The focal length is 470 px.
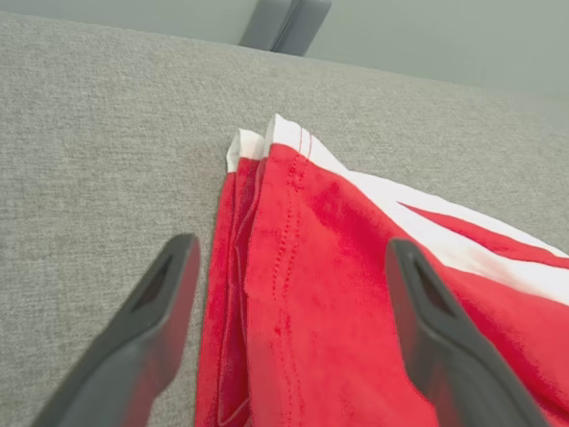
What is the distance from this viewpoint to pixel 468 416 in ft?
0.218

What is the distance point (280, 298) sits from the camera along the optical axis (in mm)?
156

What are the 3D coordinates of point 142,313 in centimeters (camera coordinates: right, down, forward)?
(-2.6, 1.8, 8.6)

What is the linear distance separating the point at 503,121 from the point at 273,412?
11.96 inches

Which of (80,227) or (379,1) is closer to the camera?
(80,227)

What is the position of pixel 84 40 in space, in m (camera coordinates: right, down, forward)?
(-0.090, -0.078, 0.211)

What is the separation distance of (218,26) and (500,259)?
1.492ft

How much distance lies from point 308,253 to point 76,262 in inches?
3.11

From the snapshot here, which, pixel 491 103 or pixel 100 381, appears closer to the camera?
pixel 100 381

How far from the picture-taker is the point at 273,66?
0.265 meters

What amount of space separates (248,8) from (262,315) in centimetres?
48.6

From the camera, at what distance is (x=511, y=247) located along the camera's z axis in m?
0.232

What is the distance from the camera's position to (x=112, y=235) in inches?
6.31

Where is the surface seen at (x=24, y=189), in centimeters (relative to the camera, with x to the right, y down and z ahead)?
(-8.8, -0.8, 15.6)

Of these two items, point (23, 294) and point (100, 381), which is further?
point (23, 294)

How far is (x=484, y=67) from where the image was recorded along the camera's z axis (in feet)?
2.659

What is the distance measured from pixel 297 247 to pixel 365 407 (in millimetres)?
58

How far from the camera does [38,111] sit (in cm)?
17.8

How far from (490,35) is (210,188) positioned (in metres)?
0.707

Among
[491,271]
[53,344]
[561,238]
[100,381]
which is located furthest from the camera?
[561,238]

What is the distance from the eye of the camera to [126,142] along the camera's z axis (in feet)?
0.611

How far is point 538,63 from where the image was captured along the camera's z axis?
33.48 inches

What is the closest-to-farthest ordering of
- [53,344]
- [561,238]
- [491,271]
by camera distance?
[53,344] → [491,271] → [561,238]
